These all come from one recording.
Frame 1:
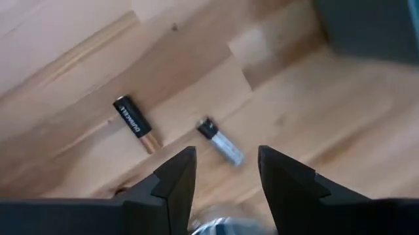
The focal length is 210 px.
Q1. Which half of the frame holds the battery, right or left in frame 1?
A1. Left

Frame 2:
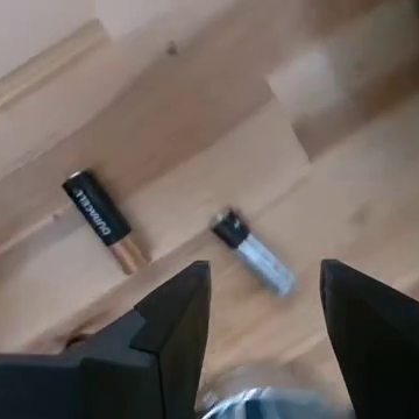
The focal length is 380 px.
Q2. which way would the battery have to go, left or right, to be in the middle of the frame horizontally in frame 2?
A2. Right

